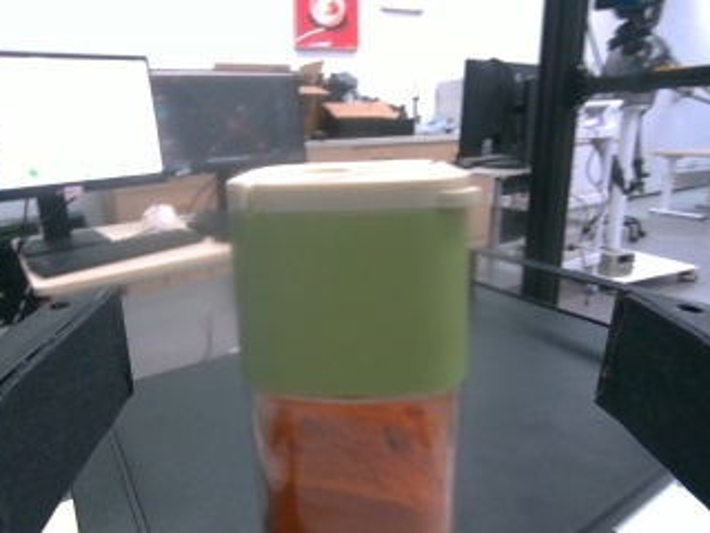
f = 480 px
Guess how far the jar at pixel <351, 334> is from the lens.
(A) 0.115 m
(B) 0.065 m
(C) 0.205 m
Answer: (A) 0.115 m
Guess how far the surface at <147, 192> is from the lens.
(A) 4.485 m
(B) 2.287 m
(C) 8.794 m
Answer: (B) 2.287 m
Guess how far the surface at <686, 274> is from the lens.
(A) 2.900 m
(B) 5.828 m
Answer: (A) 2.900 m
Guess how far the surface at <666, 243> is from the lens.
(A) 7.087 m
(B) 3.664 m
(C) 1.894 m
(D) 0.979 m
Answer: (B) 3.664 m
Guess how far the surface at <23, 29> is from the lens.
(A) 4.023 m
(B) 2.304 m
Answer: (B) 2.304 m
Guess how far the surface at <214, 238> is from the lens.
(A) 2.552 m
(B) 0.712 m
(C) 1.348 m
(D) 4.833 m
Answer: (C) 1.348 m
